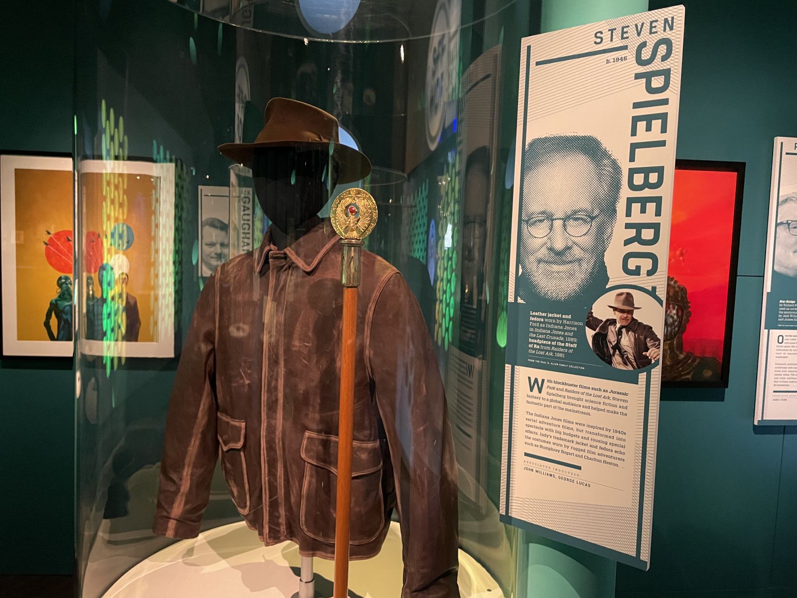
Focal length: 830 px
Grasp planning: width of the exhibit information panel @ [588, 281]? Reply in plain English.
That'd be about 0.36 m.
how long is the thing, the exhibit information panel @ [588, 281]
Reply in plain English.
Looks like 1.23 m.
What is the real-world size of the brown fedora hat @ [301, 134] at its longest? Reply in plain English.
Around 0.32 m, longest side.
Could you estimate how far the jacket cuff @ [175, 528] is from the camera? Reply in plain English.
It's roughly 1.90 m from the lens.
